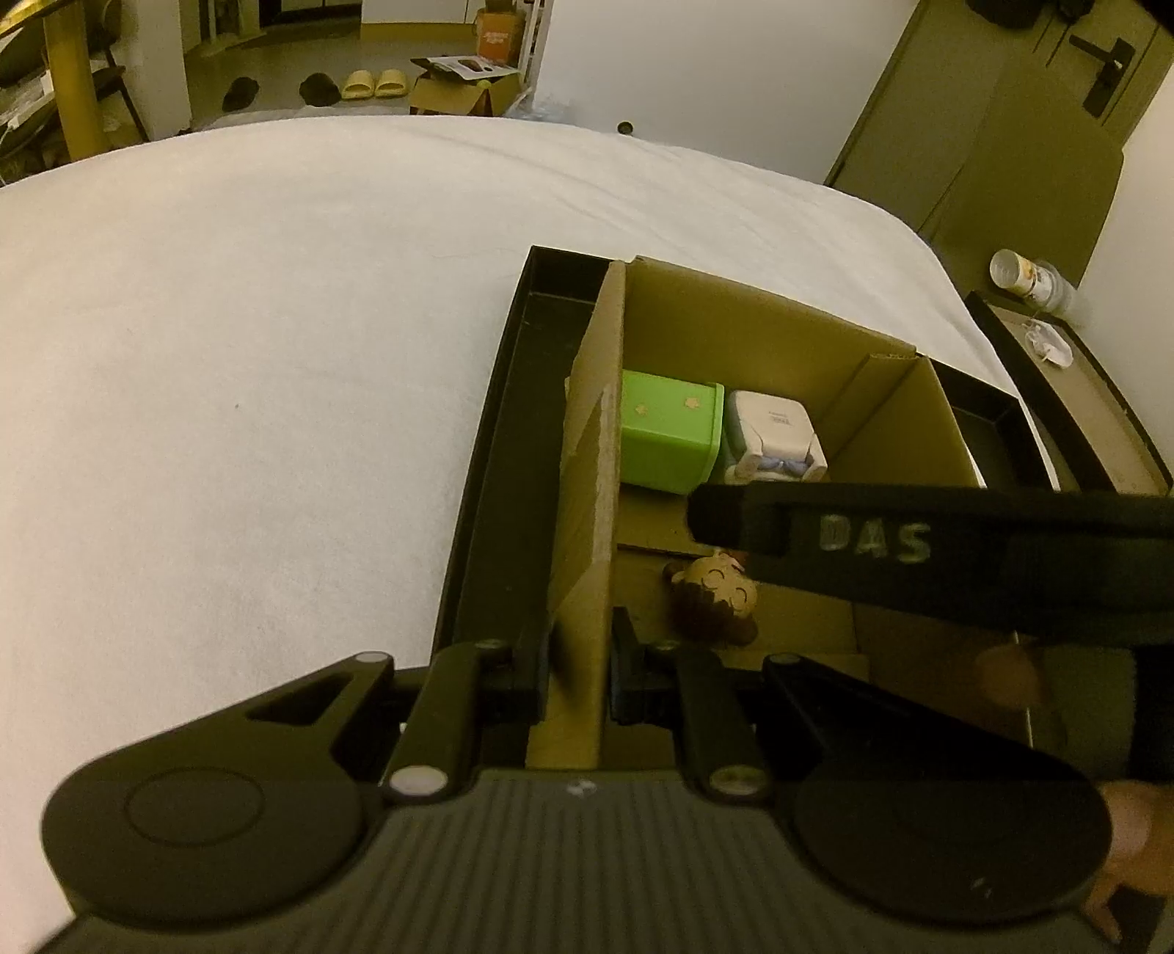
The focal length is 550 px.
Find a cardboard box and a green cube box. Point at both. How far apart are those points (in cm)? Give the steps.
Cardboard box: pixel (878, 405), depth ≈ 24.7 cm
Green cube box: pixel (670, 439), depth ≈ 21.8 cm
Difference in the image plane ≈ 11.9 cm
Depth difference = 24.7 − 21.8 = 2.9 cm
Straight-line distance = √(difference in the image plane² + depth difference²) = √(11.9² + 2.9²) = 12.2 cm
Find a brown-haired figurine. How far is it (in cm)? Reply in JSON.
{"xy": [715, 597], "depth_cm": 20.7}
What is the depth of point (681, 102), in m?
1.212
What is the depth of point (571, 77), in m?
1.142
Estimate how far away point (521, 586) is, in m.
0.229
